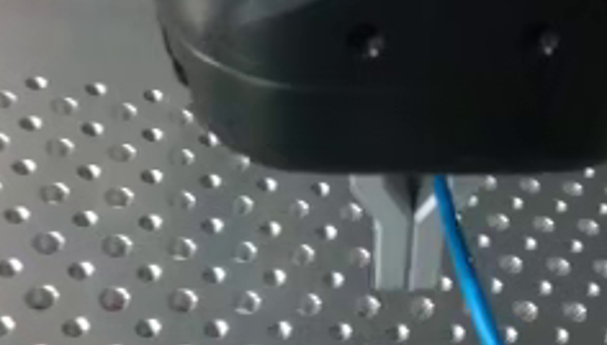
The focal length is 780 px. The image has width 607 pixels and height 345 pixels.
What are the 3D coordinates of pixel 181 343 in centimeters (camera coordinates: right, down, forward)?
(-3.6, 5.1, 23.3)

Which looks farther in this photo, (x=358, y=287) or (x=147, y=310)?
(x=358, y=287)

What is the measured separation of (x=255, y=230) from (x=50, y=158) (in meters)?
0.072

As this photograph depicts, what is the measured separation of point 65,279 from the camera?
239 millimetres

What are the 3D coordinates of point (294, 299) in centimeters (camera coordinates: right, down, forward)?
(-0.3, 4.1, 25.2)

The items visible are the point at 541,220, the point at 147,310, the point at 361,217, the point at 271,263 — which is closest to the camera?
the point at 147,310

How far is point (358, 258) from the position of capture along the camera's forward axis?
0.881 feet

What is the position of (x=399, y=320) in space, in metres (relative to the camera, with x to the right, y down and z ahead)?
(0.032, 0.049, 0.255)

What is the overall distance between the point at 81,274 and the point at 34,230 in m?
0.020

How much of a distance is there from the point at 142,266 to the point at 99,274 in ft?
0.044

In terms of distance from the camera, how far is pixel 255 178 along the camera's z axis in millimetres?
282

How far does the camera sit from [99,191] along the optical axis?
263 mm

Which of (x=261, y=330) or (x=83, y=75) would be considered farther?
(x=83, y=75)

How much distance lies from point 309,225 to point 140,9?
0.401ft

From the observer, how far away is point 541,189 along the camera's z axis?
0.313 meters

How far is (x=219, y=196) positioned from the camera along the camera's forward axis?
0.895 feet

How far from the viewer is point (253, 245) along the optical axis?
262mm

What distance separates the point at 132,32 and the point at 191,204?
3.46 inches

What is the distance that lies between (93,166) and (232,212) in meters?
0.049

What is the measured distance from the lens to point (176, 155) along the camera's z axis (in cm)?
28.3

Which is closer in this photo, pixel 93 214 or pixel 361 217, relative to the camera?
pixel 93 214

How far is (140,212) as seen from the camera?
26.2cm

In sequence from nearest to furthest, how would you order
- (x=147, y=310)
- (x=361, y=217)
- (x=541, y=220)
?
1. (x=147, y=310)
2. (x=361, y=217)
3. (x=541, y=220)
